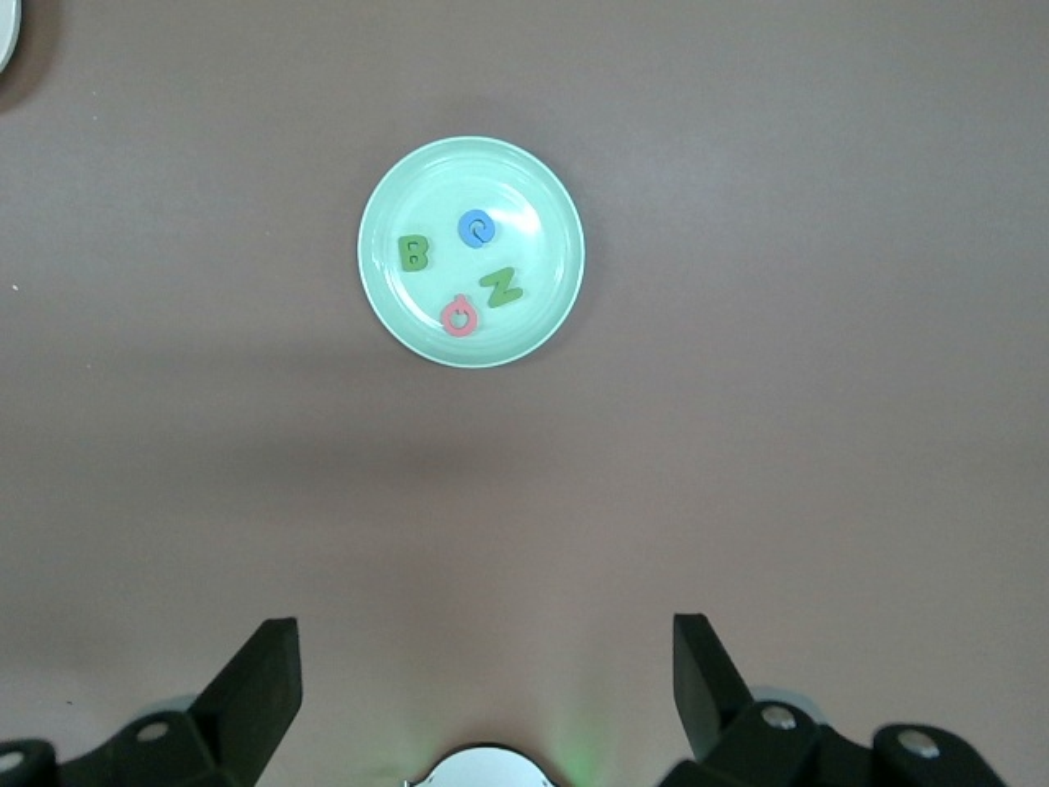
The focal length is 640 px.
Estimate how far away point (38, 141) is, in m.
0.561
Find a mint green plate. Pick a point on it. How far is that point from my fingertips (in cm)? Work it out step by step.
Where the fingertips would meet: at (486, 627), depth ≈ 16.4 cm
Mint green plate: at (471, 250), depth ≈ 57.6 cm
Ahead = object depth − fingertip depth = 57.6 − 16.4 = 41.2 cm
Right of the fingertips ≈ -4.1 cm
Down from the fingertips ≈ -19.2 cm
Straight-line distance = √(ahead² + right² + down²) = √(41.2² + (-4.1)² + (-19.2)²) = 45.6 cm
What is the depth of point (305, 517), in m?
0.637
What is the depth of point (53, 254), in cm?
58.3
